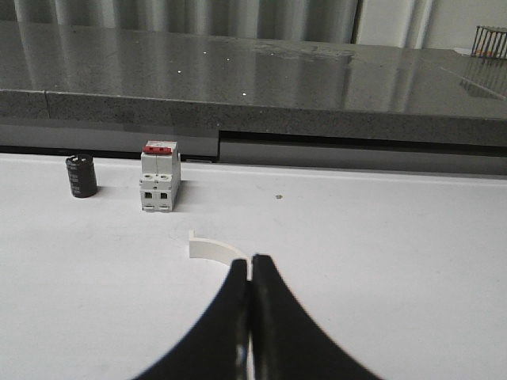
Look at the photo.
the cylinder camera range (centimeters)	46
